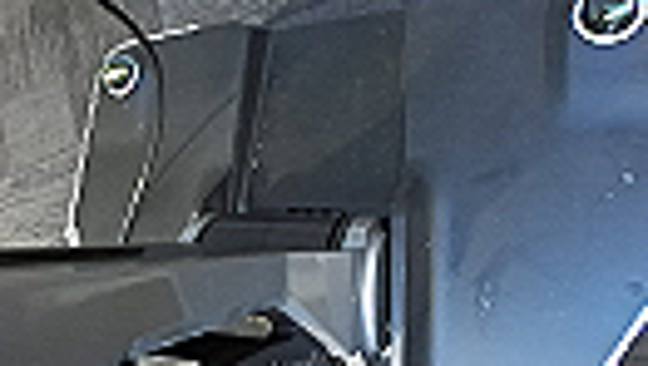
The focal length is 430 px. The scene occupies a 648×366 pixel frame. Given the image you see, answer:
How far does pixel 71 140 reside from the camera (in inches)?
37.67

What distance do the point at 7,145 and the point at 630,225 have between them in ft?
3.972

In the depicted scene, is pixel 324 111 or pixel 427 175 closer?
pixel 427 175

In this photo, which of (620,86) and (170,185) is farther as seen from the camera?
(170,185)

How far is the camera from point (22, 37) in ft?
3.390

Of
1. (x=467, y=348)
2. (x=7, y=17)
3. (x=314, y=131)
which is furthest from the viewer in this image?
(x=7, y=17)

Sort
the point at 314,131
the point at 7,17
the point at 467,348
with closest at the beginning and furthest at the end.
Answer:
the point at 467,348 < the point at 314,131 < the point at 7,17

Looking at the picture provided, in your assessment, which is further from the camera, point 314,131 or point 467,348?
point 314,131

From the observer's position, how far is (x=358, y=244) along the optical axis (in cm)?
34.2

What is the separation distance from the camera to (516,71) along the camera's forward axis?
0.399m

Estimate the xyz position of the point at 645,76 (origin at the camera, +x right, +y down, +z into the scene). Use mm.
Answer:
(269, -89, 362)

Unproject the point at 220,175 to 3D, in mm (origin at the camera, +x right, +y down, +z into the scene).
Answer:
(-119, -8, 498)

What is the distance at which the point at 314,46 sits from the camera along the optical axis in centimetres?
53.4

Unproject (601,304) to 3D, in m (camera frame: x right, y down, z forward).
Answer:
(0.220, 0.096, 0.338)

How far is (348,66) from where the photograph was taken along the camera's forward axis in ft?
1.657

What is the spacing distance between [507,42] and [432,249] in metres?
0.207

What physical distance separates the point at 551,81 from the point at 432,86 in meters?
0.105

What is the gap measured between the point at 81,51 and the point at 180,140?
2.029 feet

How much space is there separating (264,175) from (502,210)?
261 mm

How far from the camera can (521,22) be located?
16.00 inches

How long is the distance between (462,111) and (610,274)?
0.185m

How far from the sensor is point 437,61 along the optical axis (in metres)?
0.433

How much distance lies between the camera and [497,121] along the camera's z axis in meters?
0.397
